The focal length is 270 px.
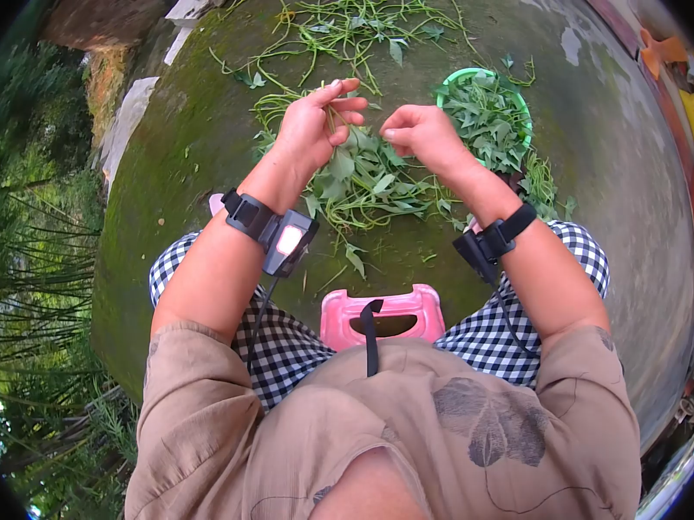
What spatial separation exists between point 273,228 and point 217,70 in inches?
31.95

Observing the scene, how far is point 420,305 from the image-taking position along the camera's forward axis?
0.662 m

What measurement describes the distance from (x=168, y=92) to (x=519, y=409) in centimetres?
122.7

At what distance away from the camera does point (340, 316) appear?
0.677 meters

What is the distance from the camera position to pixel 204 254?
0.239 m

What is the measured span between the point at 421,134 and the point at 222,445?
34.6cm

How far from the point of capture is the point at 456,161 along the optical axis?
25.3cm

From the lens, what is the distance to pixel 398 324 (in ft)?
2.651

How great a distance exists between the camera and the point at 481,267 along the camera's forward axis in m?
0.299

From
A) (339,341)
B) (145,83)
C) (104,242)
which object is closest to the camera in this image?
(339,341)

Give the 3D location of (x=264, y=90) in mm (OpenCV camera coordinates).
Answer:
(-253, -518, 670)

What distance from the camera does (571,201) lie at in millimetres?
640

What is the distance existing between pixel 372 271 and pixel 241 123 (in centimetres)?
61.0

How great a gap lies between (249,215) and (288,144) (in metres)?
0.087

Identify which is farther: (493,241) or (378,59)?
(378,59)

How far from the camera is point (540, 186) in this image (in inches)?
24.83

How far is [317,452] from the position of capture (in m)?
0.169

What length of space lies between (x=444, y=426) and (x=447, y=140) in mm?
283

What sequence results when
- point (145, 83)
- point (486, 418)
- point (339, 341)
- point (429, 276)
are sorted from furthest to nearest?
point (145, 83) > point (429, 276) > point (339, 341) > point (486, 418)

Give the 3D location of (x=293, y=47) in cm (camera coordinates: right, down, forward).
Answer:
(-16.9, -66.9, 63.3)

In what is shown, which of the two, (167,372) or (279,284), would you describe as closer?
(167,372)

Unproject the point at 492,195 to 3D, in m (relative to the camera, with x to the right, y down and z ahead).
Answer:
(0.150, -0.067, 0.242)
